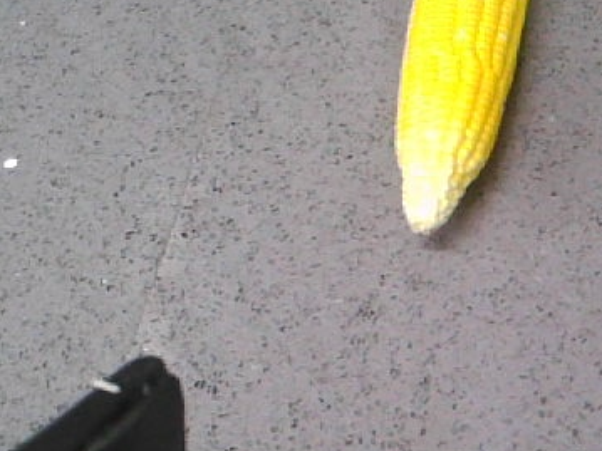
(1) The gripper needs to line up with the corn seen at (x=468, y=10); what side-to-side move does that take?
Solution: 1.5 cm right to line up with the corn seen at (x=468, y=10).
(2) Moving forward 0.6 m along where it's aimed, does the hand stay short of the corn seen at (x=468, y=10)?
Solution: No
